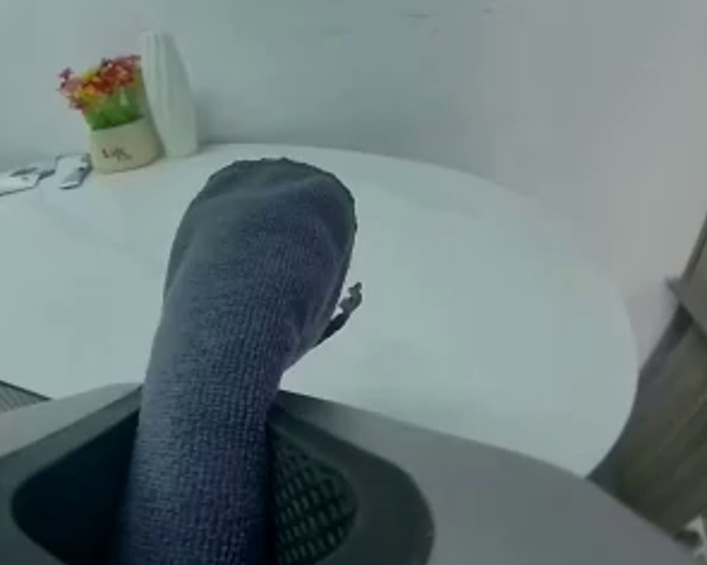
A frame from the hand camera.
Depth estimate for the point at (511, 80), please.
Options: 35.2 centimeters | 54.6 centimeters
=> 54.6 centimeters
Give me the direct distance from the point at (346, 178) to the point at (228, 470).
Options: 27.4 centimeters | 18.0 centimeters | 41.7 centimeters
=> 41.7 centimeters
How much further from the lens than the point at (346, 178) is the point at (504, 104)?
Options: 52.9 centimeters | 5.1 centimeters | 24.3 centimeters | 11.2 centimeters
=> 11.2 centimeters
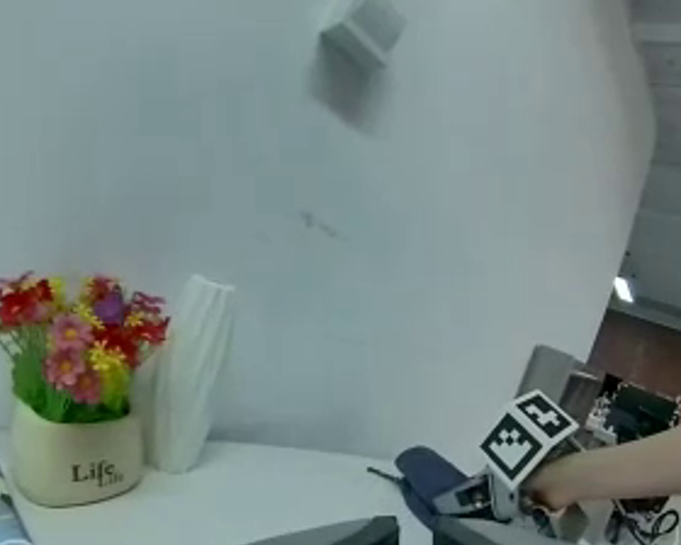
Depth estimate for the point at (254, 246), please.
Options: 77.0 centimeters | 46.1 centimeters | 27.6 centimeters | 16.5 centimeters
=> 46.1 centimeters
Give me the direct distance from the point at (380, 439) to the point at (587, 132).
Options: 60.0 centimeters | 111.1 centimeters
=> 111.1 centimeters
How much further from the lens than the point at (526, 115) is the point at (587, 132)?
Options: 43.7 centimeters | 23.5 centimeters
=> 23.5 centimeters
